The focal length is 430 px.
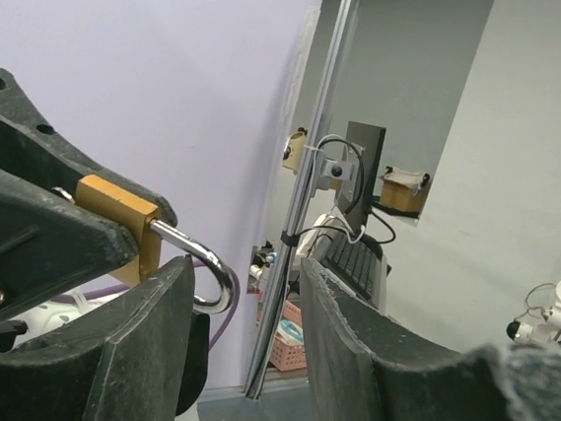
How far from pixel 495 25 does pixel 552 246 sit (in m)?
1.26

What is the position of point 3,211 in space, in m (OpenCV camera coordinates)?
(-0.102, 0.000, 0.151)

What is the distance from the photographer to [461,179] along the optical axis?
2546 mm

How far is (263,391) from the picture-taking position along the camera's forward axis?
1.04 metres

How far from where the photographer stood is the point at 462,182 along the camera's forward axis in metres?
2.54

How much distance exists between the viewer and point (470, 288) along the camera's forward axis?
7.993 feet

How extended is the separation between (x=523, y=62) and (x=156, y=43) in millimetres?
2188

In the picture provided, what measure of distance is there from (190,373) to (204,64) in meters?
0.60

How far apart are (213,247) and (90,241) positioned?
32.96 inches

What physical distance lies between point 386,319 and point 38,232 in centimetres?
12.3

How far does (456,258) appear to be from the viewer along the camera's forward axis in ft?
8.31

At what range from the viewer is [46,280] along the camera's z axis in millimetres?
153

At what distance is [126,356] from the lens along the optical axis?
7.2 centimetres

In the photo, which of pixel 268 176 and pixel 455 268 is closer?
pixel 268 176

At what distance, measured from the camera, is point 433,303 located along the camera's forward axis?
2.63m

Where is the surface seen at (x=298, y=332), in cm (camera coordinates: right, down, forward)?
(5.1, 36.1, 126.1)

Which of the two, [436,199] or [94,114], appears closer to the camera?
[94,114]

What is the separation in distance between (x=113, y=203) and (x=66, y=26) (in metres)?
0.68

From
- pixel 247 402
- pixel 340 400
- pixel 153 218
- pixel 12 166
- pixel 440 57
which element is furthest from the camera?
pixel 440 57

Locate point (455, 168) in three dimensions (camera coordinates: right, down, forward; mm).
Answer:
(1037, -252, 2597)

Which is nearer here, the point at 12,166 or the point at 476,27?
the point at 12,166

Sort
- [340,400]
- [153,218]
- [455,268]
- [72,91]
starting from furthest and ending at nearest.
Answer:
[455,268] > [72,91] > [153,218] > [340,400]

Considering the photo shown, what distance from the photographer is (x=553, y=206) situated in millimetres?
2117
